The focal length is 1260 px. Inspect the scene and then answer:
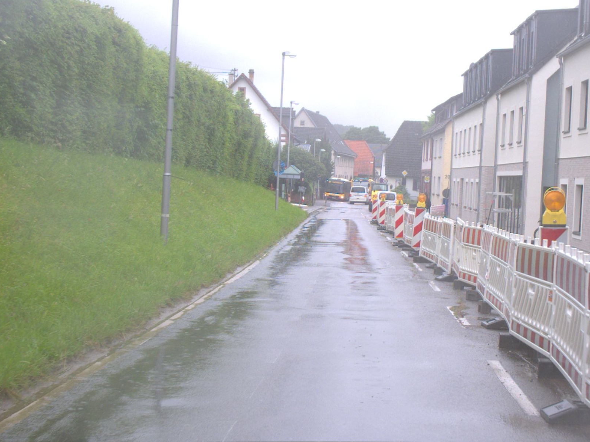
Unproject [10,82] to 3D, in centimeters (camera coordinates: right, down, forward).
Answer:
(-529, -256, 2352)

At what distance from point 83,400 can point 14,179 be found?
714cm

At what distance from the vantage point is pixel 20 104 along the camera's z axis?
2428 cm

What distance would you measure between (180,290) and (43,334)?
6.18 metres

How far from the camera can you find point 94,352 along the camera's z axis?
11380 millimetres

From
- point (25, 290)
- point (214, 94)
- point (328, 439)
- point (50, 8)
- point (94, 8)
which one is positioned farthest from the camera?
point (214, 94)

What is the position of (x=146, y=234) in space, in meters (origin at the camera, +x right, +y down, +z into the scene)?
(-2.32, 0.21, 19.79)

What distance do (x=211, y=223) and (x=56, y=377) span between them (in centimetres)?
1900

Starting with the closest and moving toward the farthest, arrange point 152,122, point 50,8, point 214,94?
1. point 50,8
2. point 152,122
3. point 214,94

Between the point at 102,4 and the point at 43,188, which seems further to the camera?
the point at 102,4

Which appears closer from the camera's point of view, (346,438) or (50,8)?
(346,438)

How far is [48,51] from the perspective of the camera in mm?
25914

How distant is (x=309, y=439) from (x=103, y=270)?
7164mm

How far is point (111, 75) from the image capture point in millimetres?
30190

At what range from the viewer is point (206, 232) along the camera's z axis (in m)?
26.7

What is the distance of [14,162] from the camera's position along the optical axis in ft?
54.8

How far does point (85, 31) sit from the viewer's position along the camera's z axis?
91.0 ft

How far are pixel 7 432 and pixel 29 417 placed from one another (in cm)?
92

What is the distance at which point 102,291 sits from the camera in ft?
45.7

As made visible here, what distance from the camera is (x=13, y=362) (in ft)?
30.7

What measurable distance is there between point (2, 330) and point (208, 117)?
3873 cm

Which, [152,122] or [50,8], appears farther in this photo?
[152,122]

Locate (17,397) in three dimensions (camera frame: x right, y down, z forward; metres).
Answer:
(-1.97, 1.25, 8.96)
